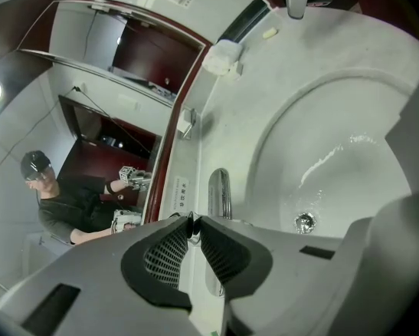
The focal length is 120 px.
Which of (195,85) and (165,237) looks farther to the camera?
(195,85)

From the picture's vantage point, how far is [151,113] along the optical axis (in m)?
0.77

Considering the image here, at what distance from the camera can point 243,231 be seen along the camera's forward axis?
0.08 metres

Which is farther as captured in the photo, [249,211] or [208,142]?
[208,142]

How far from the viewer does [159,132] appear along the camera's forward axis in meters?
0.97

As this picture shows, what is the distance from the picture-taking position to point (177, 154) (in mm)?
333

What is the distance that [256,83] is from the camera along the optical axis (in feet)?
0.86

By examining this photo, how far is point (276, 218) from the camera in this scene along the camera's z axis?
0.534ft

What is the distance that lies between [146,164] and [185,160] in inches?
55.47

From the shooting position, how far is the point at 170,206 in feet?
0.87

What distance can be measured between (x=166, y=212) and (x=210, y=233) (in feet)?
0.65

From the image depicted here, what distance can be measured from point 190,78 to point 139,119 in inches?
25.38

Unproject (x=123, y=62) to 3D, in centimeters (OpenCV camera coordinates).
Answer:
(-107.1, -134.5, 87.5)

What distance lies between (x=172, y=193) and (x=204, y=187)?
3.45 inches

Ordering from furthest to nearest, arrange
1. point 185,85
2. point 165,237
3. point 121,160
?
point 121,160, point 185,85, point 165,237

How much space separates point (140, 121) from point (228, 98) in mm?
818

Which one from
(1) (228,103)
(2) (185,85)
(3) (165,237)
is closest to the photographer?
(3) (165,237)

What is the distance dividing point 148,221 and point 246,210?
0.20 meters

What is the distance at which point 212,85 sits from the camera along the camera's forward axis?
1.533 feet

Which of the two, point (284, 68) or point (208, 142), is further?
point (208, 142)

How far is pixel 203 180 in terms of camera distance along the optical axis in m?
0.33

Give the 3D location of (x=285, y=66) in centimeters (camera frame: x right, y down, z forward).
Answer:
(18.6, -22.9, 18.9)

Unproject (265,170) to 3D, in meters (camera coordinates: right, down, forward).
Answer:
(0.097, 0.004, 0.194)
